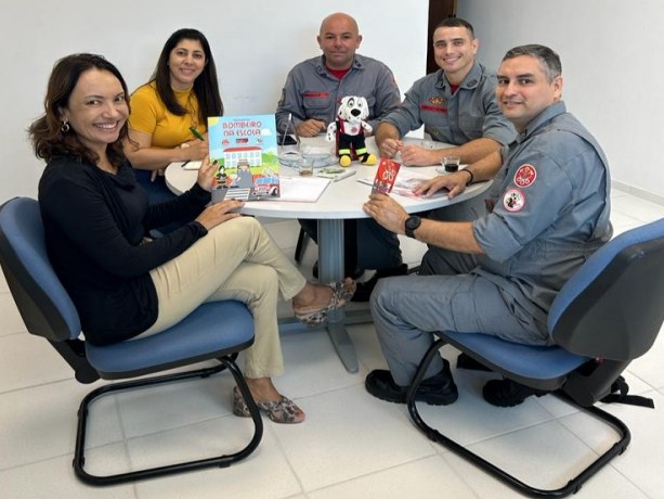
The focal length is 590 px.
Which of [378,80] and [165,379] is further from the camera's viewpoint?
[378,80]

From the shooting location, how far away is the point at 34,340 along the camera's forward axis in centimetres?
250

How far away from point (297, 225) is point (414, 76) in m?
1.21

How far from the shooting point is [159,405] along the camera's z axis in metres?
2.08

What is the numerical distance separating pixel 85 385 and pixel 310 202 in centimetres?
113

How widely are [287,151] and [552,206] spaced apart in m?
1.25

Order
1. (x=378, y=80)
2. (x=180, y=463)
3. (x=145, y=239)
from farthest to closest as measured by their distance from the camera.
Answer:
(x=378, y=80) > (x=145, y=239) > (x=180, y=463)

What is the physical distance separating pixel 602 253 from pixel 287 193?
0.97 metres

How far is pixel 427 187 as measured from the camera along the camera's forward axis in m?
1.92

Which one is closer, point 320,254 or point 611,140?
point 320,254

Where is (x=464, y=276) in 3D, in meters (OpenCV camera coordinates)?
(0.41, 0.08, 1.82)

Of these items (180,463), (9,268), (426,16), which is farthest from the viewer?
(426,16)

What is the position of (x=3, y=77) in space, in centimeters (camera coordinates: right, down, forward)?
(-167, -88, 299)

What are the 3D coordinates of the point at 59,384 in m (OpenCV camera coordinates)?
(-1.02, 0.51, 2.21)

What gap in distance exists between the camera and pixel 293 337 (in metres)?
2.50

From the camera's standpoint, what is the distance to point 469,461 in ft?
5.87

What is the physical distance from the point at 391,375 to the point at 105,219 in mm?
1127

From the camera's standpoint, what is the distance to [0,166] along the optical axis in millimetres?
3143

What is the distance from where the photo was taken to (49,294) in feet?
4.69

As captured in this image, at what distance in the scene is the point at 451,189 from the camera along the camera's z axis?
1.95 metres

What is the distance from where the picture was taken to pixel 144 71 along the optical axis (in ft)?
10.5

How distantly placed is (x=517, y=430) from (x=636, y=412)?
0.43 metres
